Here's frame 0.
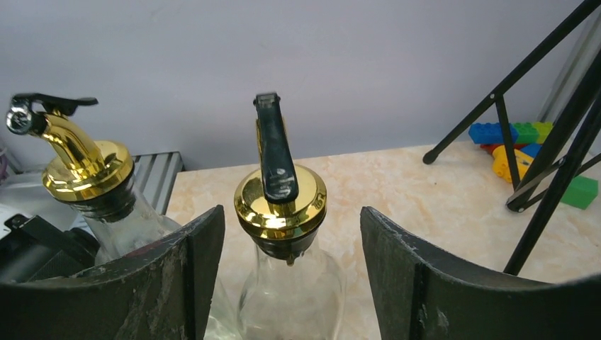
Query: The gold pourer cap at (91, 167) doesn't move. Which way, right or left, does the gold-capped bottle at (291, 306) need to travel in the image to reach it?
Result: Left.
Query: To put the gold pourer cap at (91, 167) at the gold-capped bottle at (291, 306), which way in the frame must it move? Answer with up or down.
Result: Down.
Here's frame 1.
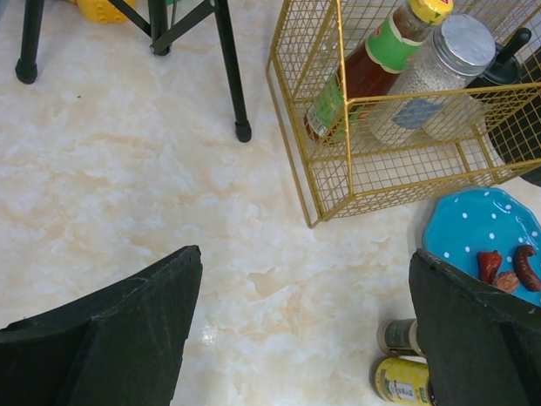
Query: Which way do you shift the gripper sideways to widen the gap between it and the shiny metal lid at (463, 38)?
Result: Left.
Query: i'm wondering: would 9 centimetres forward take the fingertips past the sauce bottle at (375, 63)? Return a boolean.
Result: False
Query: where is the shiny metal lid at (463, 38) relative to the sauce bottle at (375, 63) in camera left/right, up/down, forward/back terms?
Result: Right 7.9 centimetres / up 2.7 centimetres / forward 1.4 centimetres.
